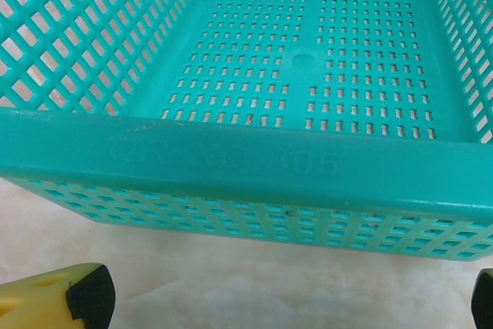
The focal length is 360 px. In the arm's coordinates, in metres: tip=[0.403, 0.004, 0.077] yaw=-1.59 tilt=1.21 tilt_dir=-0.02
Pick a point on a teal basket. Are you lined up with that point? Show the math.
Teal basket: pixel (277, 163)
Spot straight below the gripper: (292, 284)
Offset right in the picture ≈ -0.003 m
Offset up in the picture ≈ 0.007 m
Picture right, in the arm's axes = (cos(yaw), sin(yaw)) = (cos(-1.59), sin(-1.59)) = (-0.019, -1.000)
Picture up, in the arm's axes = (-sin(yaw), cos(yaw)) = (1.000, -0.019)
Move = offset right × picture right + offset up × picture up = -0.003 × (-0.019, -1.000) + 0.007 × (1.000, -0.019) = (0.007, 0.003) m
Target = tip + move = (0.403, 0.004) + (0.007, 0.003) = (0.410, 0.007) m
Distance to move = √(0.007² + 0.003²) = 0.008 m
Lined up (within 0.02 m)? 0.008 < 0.02, so yes
